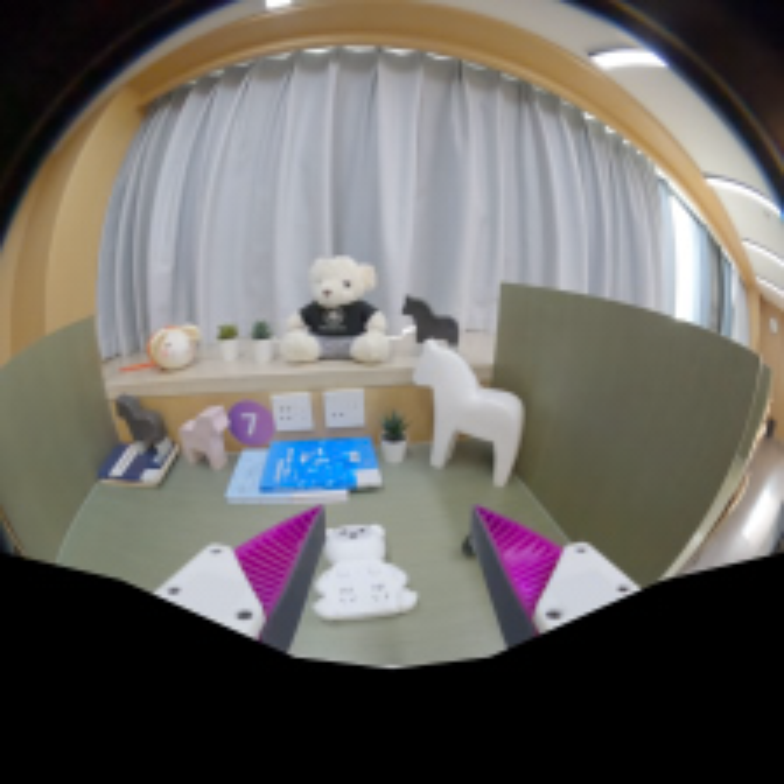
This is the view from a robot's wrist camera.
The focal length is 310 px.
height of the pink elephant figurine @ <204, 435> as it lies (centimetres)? 14.4
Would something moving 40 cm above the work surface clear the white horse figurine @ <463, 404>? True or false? true
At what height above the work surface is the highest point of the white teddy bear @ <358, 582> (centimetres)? 6.6
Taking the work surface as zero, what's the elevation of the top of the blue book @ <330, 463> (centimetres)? 3.2
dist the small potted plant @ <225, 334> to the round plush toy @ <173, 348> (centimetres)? 14.9
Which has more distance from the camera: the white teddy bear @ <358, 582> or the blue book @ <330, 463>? blue book
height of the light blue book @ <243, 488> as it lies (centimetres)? 1.9
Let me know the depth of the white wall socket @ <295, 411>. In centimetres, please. 65.0
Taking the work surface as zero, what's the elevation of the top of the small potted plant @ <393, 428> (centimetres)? 10.0
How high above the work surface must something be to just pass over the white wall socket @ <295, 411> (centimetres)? 14.1
